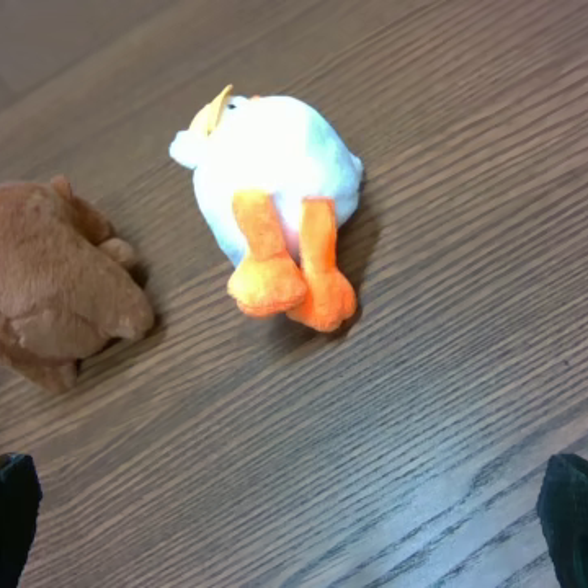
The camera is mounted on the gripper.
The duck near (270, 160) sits 16.1 centimetres from the gripper's fingertips.
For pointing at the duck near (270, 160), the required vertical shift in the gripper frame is up.
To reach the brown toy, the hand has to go left.
